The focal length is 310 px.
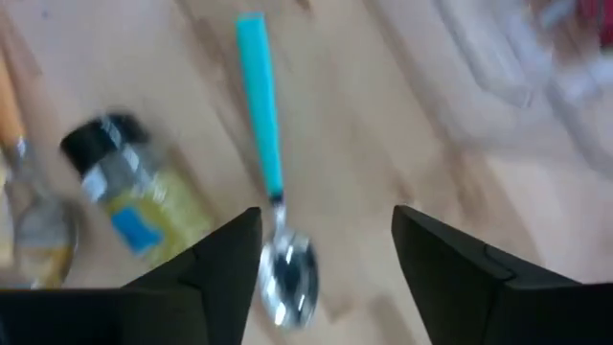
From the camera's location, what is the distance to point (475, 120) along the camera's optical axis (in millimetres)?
204

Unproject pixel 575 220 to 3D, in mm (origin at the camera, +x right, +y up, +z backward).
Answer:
(182, -33, -208)

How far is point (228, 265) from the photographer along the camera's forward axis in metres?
0.07

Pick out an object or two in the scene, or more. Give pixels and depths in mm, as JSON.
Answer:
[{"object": "teal-handled spoon", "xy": [271, 192], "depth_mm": 194}, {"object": "small spice bottle", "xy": [134, 195], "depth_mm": 159}]

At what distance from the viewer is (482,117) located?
20.4 cm

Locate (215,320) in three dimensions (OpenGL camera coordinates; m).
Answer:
(-0.019, -0.032, -0.067)

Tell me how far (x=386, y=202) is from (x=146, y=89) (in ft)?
0.57

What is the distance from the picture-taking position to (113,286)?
205 millimetres

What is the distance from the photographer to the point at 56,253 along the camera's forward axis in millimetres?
185

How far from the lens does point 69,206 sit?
201 millimetres

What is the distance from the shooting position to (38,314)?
36mm

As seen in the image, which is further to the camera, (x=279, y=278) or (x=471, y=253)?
(x=279, y=278)

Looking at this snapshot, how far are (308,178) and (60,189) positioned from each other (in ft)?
0.53

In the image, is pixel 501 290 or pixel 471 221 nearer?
pixel 501 290

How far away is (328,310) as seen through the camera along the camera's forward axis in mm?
207

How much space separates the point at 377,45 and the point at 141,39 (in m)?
0.15

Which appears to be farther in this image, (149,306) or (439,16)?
(439,16)

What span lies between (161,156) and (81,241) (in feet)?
0.29
